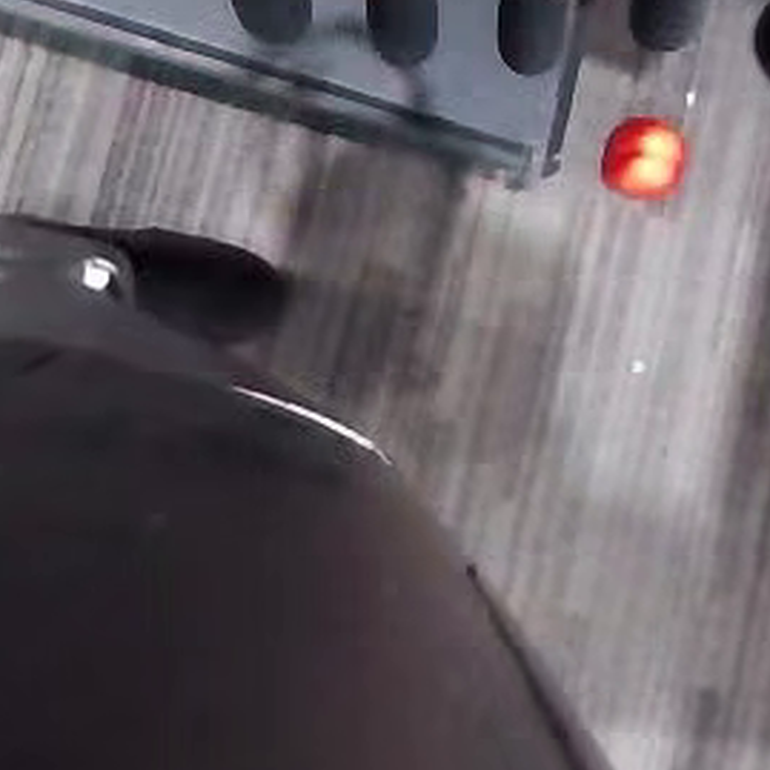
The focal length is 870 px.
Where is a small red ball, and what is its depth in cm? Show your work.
Position in the image: (639, 158)
Endpoints: (602, 157), (685, 157)
Apparent size = 685 − 602 = 83 px
Physical size ≈ 5.2 cm
Distance = focal length × physical size / apparent size = 870 × 5.2 / 83 = 54.5 cm
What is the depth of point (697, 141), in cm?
59.7
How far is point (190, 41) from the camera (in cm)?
42.3
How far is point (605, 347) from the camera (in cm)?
57.9
